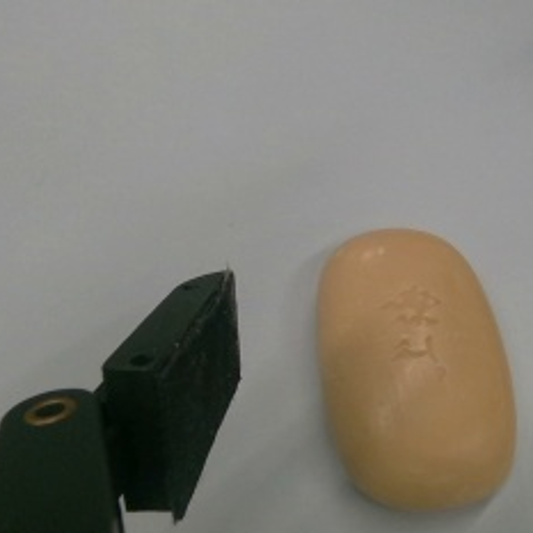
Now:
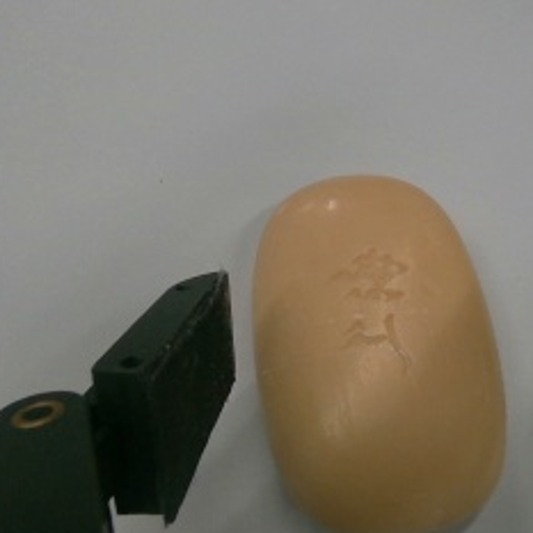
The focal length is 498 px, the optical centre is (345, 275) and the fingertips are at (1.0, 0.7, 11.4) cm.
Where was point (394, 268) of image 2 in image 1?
[431, 301]
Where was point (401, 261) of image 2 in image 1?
[436, 296]
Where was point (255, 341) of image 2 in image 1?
[317, 354]
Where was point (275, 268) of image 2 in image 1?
[335, 298]
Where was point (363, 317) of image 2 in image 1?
[408, 337]
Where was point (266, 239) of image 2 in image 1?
[326, 276]
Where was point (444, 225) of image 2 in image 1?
[467, 270]
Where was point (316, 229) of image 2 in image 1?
[367, 270]
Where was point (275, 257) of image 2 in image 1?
[336, 289]
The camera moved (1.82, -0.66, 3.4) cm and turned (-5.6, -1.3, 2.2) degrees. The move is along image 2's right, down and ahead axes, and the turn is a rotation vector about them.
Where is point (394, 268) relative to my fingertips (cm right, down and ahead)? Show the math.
Same point in image 1: (431, 301)
Lens distortion: small
Corrected for the turn = (431, 301) rotated by (5.6, 1.3, -2.2) degrees = (443, 249)
Parallax in x = 443 - 394 = 49 px
Pixels from centre = 443 - 345 = 98 px
Depth = (focal length * move right - pixels from centre * move ahead) / parallax = (498 * 1.82 - 98 * 3.4) / 49 = (906.36 - 333.2) / 49 = 573.16 / 49 = 11.7 cm
Right of the camera = (x - centre x) * depth / focal length = (394 - 345) * 11.7 / 498 = 1.2 cm
Down from the camera = (y - centre y) * depth / focal length = (268 - 275) * 11.7 / 498 = -0.2 cm
From the fingertips = (right, down, depth) - fingertips = (1.2, -0.2, 11.7) - (1.0, 0.7, 11.4) = (0.2, -0.9, 0.3) cm
Would the fingertips close on that exact spot? maybe
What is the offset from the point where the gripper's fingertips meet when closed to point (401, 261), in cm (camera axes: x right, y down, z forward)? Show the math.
Same point in image 1: (436, 296)
Lens distortion: small
Corrected for the turn = (436, 296) rotated by (5.6, 1.3, -2.2) degrees = (448, 244)
Parallax in x = 448 - 401 = 47 px
Pixels from centre = 448 - 345 = 103 px
Depth = (focal length * move right - pixels from centre * move ahead) / parallax = (498 * 1.82 - 103 * 3.4) / 47 = (906.36 - 350.2) / 47 = 556.16 / 47 = 11.8 cm
Right of the camera = (x - centre x) * depth / focal length = (401 - 345) * 11.8 / 498 = 1.3 cm
Down from the camera = (y - centre y) * depth / focal length = (261 - 275) * 11.8 / 498 = -0.3 cm
From the fingertips = (right, down, depth) - fingertips = (1.3, -0.3, 11.8) - (1.0, 0.7, 11.4) = (0.3, -1.0, 0.4) cm
Would the fingertips close on that exact spot? maybe
